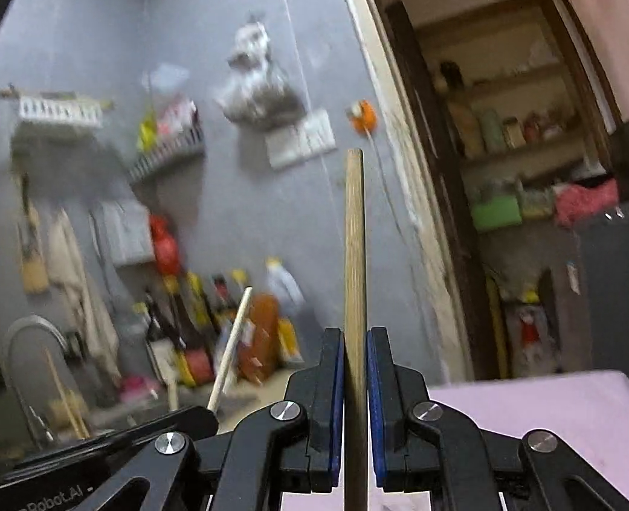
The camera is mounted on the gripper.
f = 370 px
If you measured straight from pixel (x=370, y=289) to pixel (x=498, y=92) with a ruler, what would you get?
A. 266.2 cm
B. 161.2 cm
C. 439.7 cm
B
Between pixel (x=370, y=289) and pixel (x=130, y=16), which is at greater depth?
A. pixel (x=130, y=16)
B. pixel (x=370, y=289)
A
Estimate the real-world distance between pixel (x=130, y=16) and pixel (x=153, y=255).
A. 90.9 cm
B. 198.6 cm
A
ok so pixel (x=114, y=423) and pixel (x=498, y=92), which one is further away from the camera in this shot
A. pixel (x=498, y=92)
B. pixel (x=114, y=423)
A
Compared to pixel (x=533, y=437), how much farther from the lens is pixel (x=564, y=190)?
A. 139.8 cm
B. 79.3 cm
A
